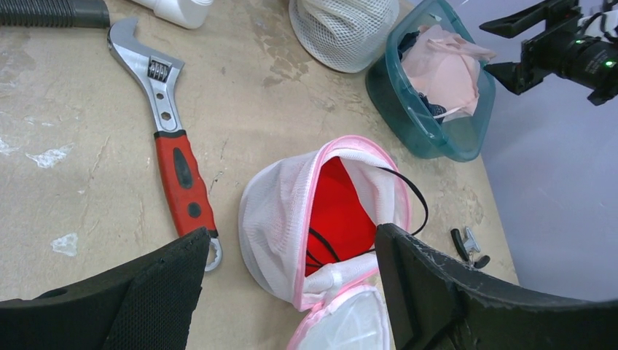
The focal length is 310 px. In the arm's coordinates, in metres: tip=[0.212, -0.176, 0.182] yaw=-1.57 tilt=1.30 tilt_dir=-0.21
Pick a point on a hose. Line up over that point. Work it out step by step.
Hose: pixel (69, 14)
Where the gripper would land: (187, 267)
Error right in the image ≈ -0.135 m
Error up in the image ≈ 0.196 m
Image right, in the arm's axes = (cos(yaw), sin(yaw)) = (cos(-1.57), sin(-1.57)) = (0.001, -1.000)
Image up, in the arm's axes = (-sin(yaw), cos(yaw)) = (1.000, 0.001)
Move = error right × image right + error up × image up = -0.135 × (0.001, -1.000) + 0.196 × (1.000, 0.001) = (0.196, 0.135) m
Goal = tip + move = (0.212, -0.176) + (0.196, 0.135) = (0.408, -0.041) m
Distance to move = √(0.196² + 0.135²) = 0.238 m
Lined up before moving (within 0.02 m)? 0.238 ≥ 0.02, so no
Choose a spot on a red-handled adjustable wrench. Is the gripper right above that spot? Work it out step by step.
Red-handled adjustable wrench: pixel (153, 67)
Where the gripper would land: (187, 267)
Error right in the image ≈ -0.065 m
Error up in the image ≈ 0.180 m
Image right, in the arm's axes = (cos(yaw), sin(yaw)) = (cos(-1.57), sin(-1.57)) = (0.001, -1.000)
Image up, in the arm's axes = (-sin(yaw), cos(yaw)) = (1.000, 0.001)
Move = error right × image right + error up × image up = -0.065 × (0.001, -1.000) + 0.180 × (1.000, 0.001) = (0.180, 0.065) m
Goal = tip + move = (0.212, -0.176) + (0.180, 0.065) = (0.392, -0.111) m
Distance to move = √(0.180² + 0.065²) = 0.191 m
Lined up (within 0.02 m)? 0.191 ≥ 0.02, so no
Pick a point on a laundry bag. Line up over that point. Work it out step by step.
Laundry bag: pixel (325, 187)
Where the gripper would land: (187, 267)
Error right in the image ≈ 0.120 m
Error up in the image ≈ 0.089 m
Image right, in the arm's axes = (cos(yaw), sin(yaw)) = (cos(-1.57), sin(-1.57)) = (0.001, -1.000)
Image up, in the arm's axes = (-sin(yaw), cos(yaw)) = (1.000, 0.001)
Move = error right × image right + error up × image up = 0.120 × (0.001, -1.000) + 0.089 × (1.000, 0.001) = (0.089, -0.120) m
Goal = tip + move = (0.212, -0.176) + (0.089, -0.120) = (0.301, -0.296) m
Distance to move = √(0.089² + (-0.120)²) = 0.149 m
Lined up before moving (within 0.02 m)? 0.149 ≥ 0.02, so no
